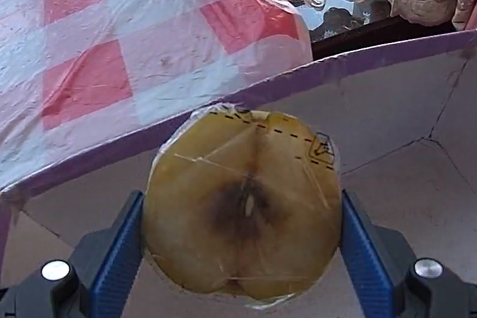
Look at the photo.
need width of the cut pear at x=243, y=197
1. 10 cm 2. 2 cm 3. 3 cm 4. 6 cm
4.
